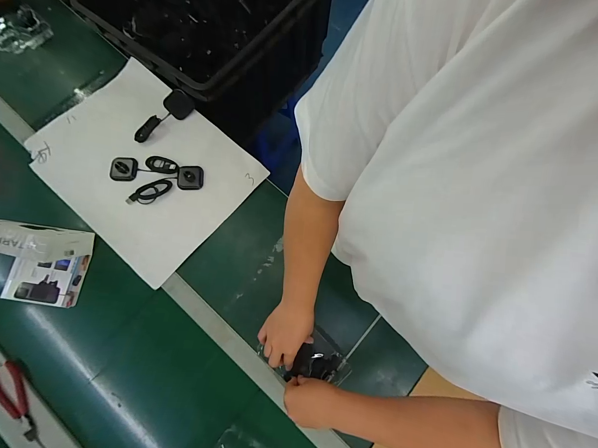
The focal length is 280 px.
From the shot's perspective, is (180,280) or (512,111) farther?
(180,280)

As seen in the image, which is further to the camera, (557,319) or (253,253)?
(253,253)

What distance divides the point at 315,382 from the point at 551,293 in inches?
15.16

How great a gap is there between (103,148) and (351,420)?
77.5 cm

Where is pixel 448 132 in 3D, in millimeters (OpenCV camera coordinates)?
(94, -57, 172)

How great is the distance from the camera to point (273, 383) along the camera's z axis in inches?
21.95

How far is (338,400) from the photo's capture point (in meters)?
0.420

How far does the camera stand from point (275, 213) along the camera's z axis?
661 millimetres

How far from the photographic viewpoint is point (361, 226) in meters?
0.266

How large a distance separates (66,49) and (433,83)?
991 millimetres

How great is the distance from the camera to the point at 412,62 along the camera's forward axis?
17.4 centimetres

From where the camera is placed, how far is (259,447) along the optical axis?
539 millimetres

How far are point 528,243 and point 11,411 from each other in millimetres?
861

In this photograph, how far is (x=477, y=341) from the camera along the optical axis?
0.216 metres

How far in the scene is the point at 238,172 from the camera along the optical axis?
669mm

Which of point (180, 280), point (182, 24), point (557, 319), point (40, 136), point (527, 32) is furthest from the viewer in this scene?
point (182, 24)

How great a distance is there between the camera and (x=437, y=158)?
7.20 inches

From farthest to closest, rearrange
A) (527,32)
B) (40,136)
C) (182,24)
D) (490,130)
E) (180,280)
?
(182,24)
(40,136)
(180,280)
(490,130)
(527,32)

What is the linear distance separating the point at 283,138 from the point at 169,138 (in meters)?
0.766

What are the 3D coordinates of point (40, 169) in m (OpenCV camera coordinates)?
(-0.619, -0.131, 0.659)

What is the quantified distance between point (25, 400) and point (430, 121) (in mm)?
835

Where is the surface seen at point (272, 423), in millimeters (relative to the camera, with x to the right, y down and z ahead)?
(-58, 431, 595)

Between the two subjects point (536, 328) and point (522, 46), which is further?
point (536, 328)
